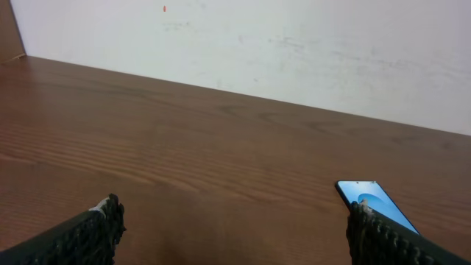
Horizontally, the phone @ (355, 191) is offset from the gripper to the right.
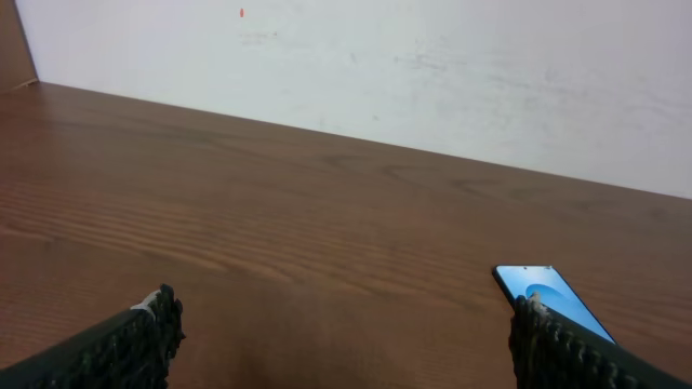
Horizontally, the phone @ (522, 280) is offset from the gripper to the right.
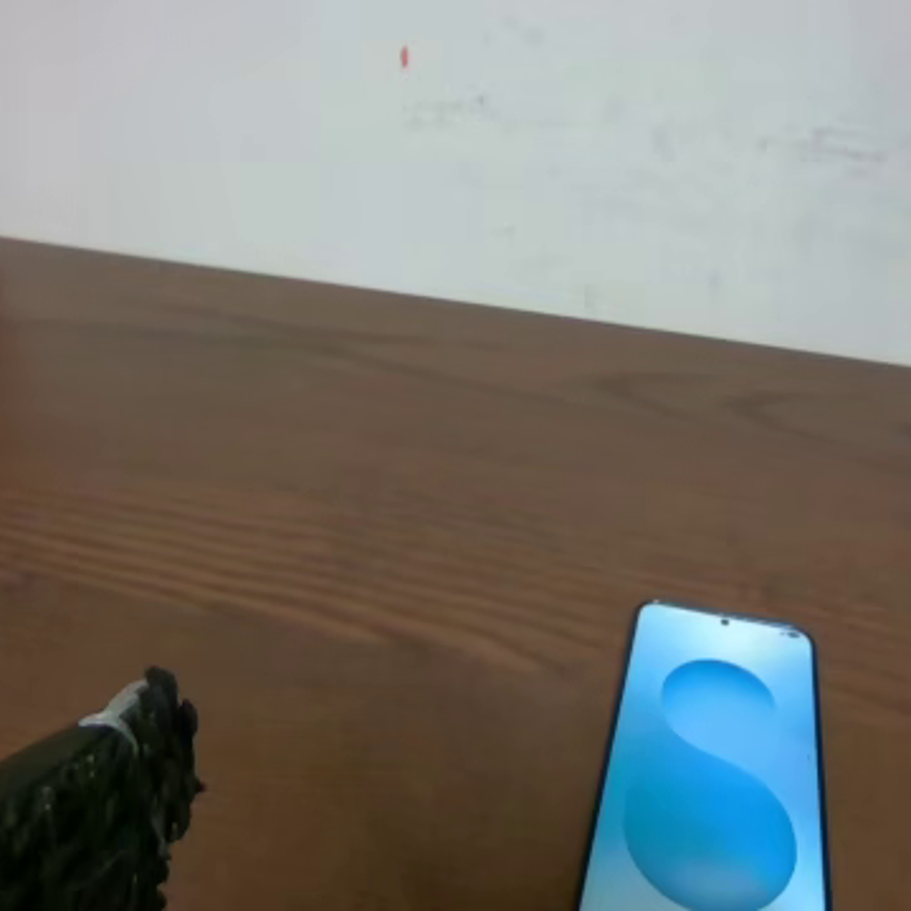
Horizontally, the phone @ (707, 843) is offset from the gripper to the right.
